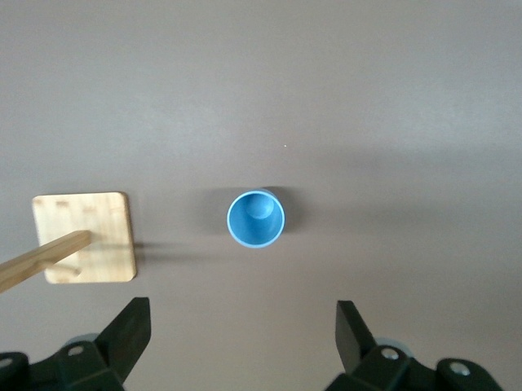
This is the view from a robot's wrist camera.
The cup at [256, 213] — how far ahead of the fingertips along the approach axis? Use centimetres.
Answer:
about 37.1 centimeters
